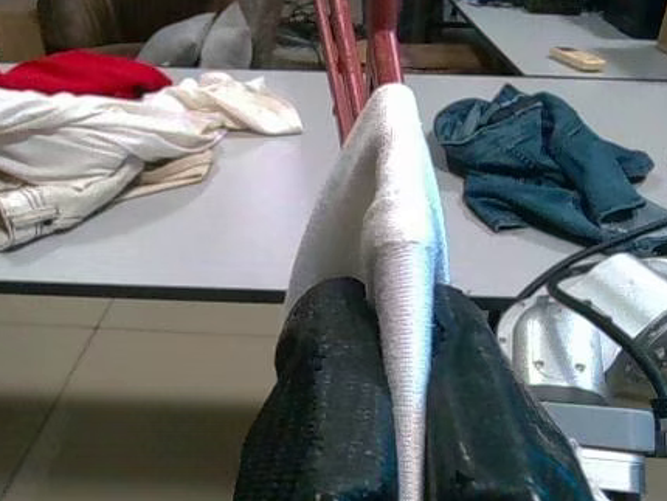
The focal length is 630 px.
<question>From where the camera is, is the point at (121, 82) the more distant one compared to the point at (576, 234)?</question>
<answer>Yep.</answer>
<question>From where the camera is, is the point at (188, 199) the more distant one compared to the point at (427, 217)?</question>
<answer>Yep.</answer>
<question>From where the camera is, is the point at (445, 306) the more distant one compared to the point at (179, 114)?</question>
<answer>Nope.</answer>
<question>How much distance separates the camera from the point at (70, 266)? (in metres) Digits only.</question>
<answer>0.593</answer>
